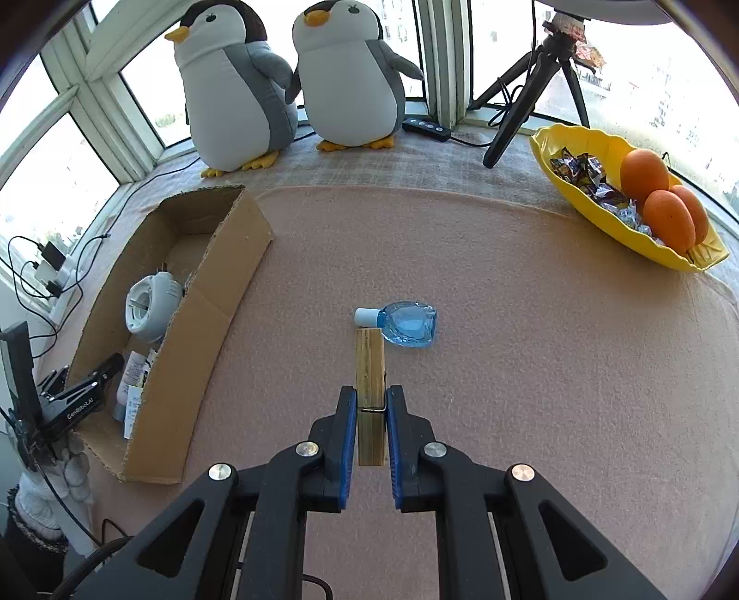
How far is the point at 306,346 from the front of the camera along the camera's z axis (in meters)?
0.205

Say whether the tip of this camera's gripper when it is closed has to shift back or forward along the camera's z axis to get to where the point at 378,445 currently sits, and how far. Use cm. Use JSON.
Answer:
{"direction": "back", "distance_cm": 2.2}

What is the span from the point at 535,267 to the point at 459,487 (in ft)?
0.658

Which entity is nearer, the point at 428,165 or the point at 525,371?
the point at 525,371

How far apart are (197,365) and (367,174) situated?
25.6 centimetres

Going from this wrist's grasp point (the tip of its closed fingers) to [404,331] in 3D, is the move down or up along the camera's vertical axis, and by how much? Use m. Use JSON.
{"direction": "up", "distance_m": 0.029}

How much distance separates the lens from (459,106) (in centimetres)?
29.2

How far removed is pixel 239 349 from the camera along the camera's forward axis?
8.40 inches

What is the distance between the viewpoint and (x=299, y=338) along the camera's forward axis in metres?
0.209

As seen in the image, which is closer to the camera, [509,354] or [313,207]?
[509,354]

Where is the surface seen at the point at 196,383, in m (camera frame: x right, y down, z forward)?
(-0.134, 0.048, 0.186)

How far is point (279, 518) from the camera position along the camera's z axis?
5.0cm

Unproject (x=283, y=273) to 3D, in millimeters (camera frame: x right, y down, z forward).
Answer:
(-76, -42, 240)

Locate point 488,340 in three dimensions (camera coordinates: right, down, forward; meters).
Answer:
(0.081, 0.014, 0.185)

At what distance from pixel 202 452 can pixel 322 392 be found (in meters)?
0.113

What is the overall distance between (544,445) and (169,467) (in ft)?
0.874

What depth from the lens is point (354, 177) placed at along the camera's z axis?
289mm

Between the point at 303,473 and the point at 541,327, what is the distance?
186 mm

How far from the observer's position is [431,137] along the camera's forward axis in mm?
310

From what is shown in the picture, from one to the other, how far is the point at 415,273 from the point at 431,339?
2.41 inches

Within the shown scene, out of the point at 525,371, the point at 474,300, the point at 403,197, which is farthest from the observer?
the point at 403,197

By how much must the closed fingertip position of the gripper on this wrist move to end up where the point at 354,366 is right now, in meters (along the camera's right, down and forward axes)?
(-0.012, -0.005, 0.063)

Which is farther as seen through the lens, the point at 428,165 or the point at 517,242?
the point at 428,165

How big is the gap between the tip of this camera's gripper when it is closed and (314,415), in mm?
70

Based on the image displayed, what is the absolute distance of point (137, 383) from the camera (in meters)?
0.195

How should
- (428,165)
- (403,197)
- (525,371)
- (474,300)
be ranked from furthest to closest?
(428,165) → (403,197) → (474,300) → (525,371)

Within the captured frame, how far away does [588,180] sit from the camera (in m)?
0.206
